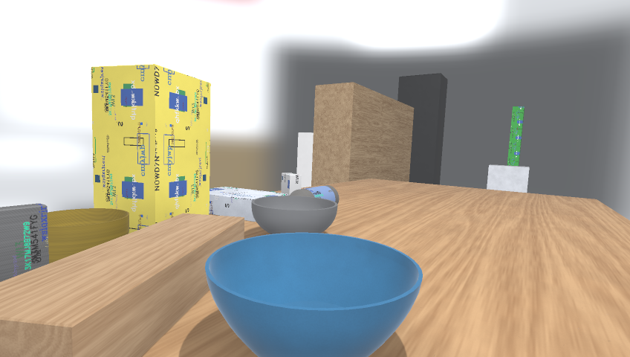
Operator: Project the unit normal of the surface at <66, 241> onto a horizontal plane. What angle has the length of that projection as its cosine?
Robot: 2 deg
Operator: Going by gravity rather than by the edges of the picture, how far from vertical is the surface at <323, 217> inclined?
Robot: 9 deg
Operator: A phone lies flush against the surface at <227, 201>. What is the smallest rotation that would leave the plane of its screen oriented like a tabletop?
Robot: 89 deg
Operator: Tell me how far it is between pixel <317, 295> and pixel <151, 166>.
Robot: 8.2 inches
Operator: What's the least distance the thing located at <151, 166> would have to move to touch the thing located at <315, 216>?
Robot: 2.1 inches
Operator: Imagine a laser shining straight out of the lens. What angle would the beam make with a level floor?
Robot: 5 deg
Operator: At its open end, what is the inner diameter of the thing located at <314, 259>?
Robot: 4.9 inches
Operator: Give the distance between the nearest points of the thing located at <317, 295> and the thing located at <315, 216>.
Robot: 4.5 inches
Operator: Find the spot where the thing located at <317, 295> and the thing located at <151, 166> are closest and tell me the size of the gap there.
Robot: 5.5 inches
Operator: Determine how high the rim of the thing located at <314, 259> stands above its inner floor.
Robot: 1.8 inches
